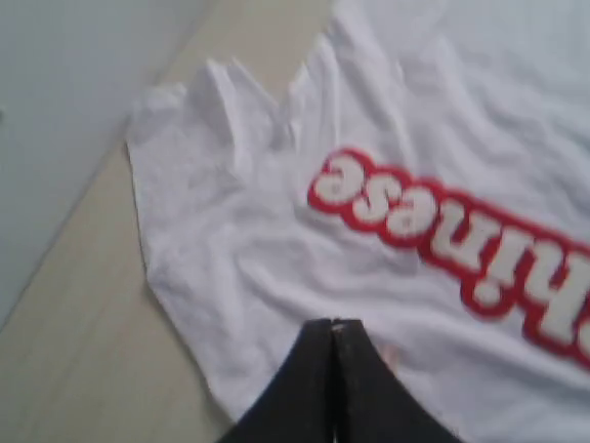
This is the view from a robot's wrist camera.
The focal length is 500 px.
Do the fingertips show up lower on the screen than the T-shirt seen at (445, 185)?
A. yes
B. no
A
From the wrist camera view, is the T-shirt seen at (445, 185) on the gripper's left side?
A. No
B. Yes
A
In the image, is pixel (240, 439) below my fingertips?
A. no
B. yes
B
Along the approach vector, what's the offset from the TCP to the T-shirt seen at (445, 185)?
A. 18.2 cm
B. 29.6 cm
B
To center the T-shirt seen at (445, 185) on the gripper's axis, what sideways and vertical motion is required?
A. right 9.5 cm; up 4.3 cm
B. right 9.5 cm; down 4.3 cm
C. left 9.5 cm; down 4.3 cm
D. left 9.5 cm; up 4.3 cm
B
